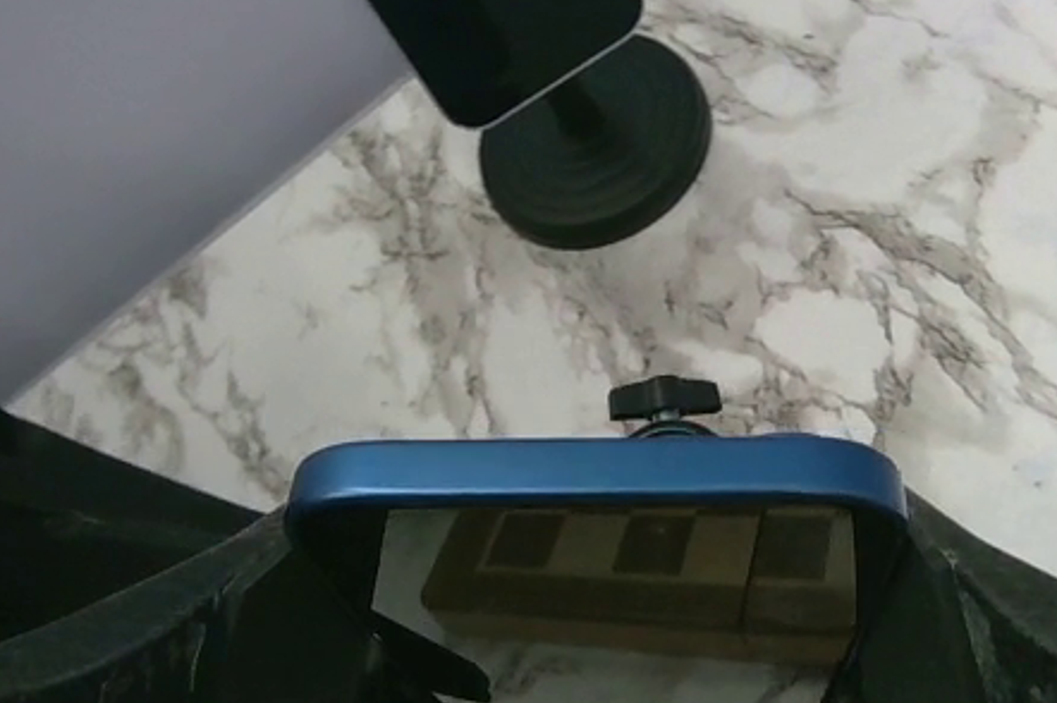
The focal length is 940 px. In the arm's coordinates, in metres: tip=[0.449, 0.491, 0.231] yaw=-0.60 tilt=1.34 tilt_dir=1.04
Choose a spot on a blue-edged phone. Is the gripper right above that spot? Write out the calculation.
Blue-edged phone: at (639, 606)
Going straight down, the gripper lands at: (807, 667)
Offset right in the picture ≈ 0.007 m, after correcting for the viewing angle (in raw pixels, the point is left of the landing spot)
Offset up in the picture ≈ -0.021 m, after correcting for the viewing angle (in raw pixels, the point is above the landing spot)
Picture right, in the arm's axes = (cos(yaw), sin(yaw)) = (cos(-0.60), sin(-0.60)) = (0.825, -0.565)
Picture up, in the arm's axes = (-sin(yaw), cos(yaw)) = (0.565, 0.825)
Move = offset right × picture right + offset up × picture up = 0.007 × (0.825, -0.565) + (-0.021) × (0.565, 0.825) = (-0.006, -0.021) m
New position = tip + move = (0.449, 0.491) + (-0.006, -0.021) = (0.443, 0.470) m
Distance to move = √((-0.006)² + (-0.021)²) = 0.022 m
Lined up (within 0.02 m)? 0.022 ≥ 0.02, so no
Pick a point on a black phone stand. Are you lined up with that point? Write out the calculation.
Black phone stand: at (596, 159)
Going straight down, the gripper lands at: (807, 667)
Offset right in the picture ≈ -0.073 m
Offset up in the picture ≈ 0.220 m
Picture right, in the arm's axes = (cos(yaw), sin(yaw)) = (cos(-0.60), sin(-0.60)) = (0.825, -0.565)
Picture up, in the arm's axes = (-sin(yaw), cos(yaw)) = (0.565, 0.825)
Move = offset right × picture right + offset up × picture up = -0.073 × (0.825, -0.565) + 0.220 × (0.565, 0.825) = (0.064, 0.223) m
New position = tip + move = (0.449, 0.491) + (0.064, 0.223) = (0.513, 0.714) m
Distance to move = √(0.064² + 0.223²) = 0.232 m
Lined up (within 0.02 m)? 0.232 ≥ 0.02, so no
